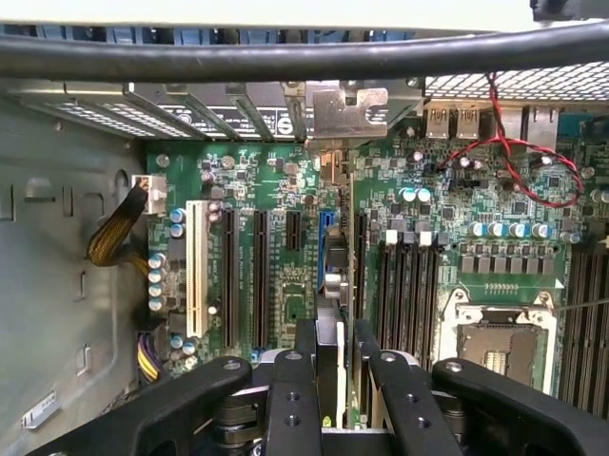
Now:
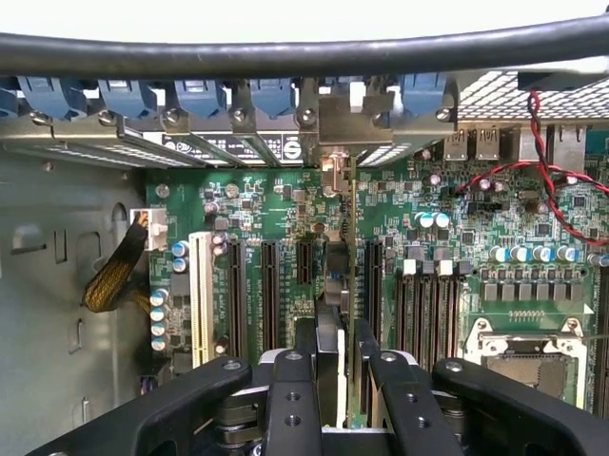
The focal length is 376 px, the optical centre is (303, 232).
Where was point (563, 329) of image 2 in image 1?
[535, 302]
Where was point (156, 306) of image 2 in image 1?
[154, 268]
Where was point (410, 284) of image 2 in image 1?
[392, 255]
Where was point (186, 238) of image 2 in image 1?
[183, 205]
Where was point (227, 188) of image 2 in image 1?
[224, 159]
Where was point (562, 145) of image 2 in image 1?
[536, 126]
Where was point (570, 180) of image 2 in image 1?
[544, 160]
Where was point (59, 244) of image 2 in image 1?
[66, 199]
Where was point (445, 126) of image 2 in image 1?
[414, 93]
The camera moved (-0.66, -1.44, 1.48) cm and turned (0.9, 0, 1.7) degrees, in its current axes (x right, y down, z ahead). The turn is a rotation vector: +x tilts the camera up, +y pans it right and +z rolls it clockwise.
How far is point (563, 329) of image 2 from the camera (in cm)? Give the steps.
Match in image 1: (535, 302)
Lens distortion: small
With the camera's turn undone = (535, 302) rotated by (-0.9, 0, -1.7) degrees = (538, 301)
Shift in y = 301 - 329 = -28 px
Pixels from centre = 301 - 232 = 69 px
Depth = (focal length · move down - pixels from centre · move ahead) / shift = (376 · (-1.44) - 69 · 1.48) / (-28) = (-541.44 - 102.12) / (-28) = -643.56 / (-28) = 23.0 cm
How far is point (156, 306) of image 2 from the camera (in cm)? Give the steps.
Match in image 1: (154, 268)
Lens distortion: small
With the camera's turn undone = (154, 268) rotated by (-0.9, 0, -1.7) degrees = (155, 278)
Shift in y = 278 - 306 = -28 px
Pixels from centre = 278 - 232 = 46 px
Depth = (focal length · move down - pixels from centre · move ahead) / shift = (376 · (-1.44) - 46 · 1.48) / (-28) = (-541.44 - 68.08) / (-28) = -609.52 / (-28) = 21.8 cm
